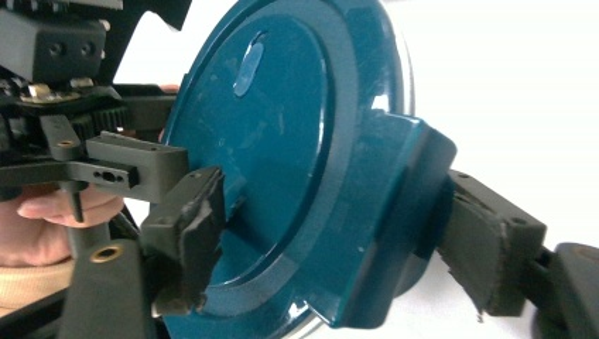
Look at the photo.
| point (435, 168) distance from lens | 6.3 centimetres |
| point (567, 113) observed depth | 10.3 centimetres |
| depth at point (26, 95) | 15.4 centimetres |
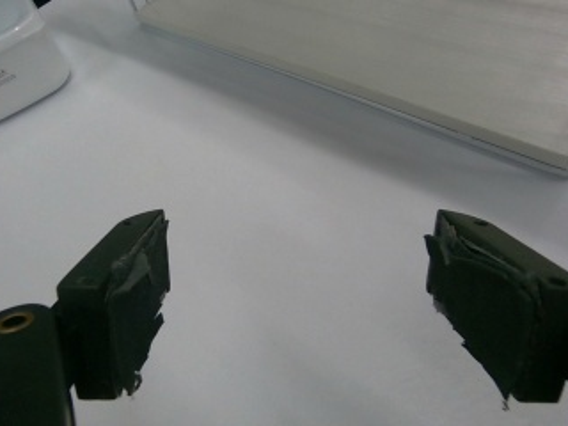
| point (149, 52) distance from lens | 35.9 centimetres |
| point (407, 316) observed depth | 19.1 centimetres |
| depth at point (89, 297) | 6.4 centimetres |
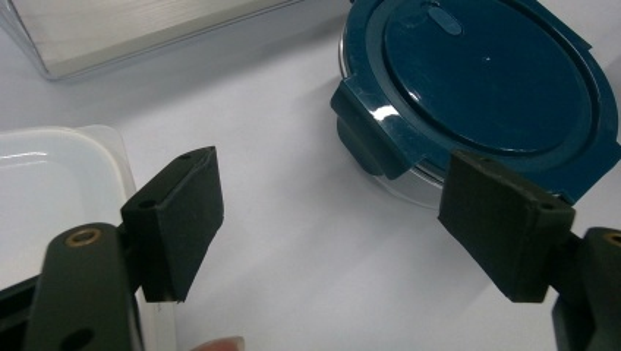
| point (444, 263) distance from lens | 18.6 centimetres |
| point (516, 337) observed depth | 17.5 centimetres |
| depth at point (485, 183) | 8.5 centimetres |
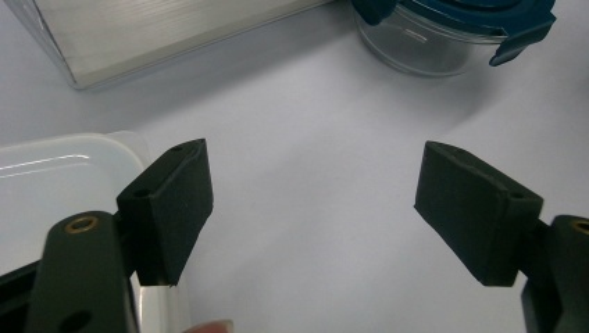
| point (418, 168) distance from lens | 22.0 centimetres |
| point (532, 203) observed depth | 7.1 centimetres |
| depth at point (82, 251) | 6.1 centimetres |
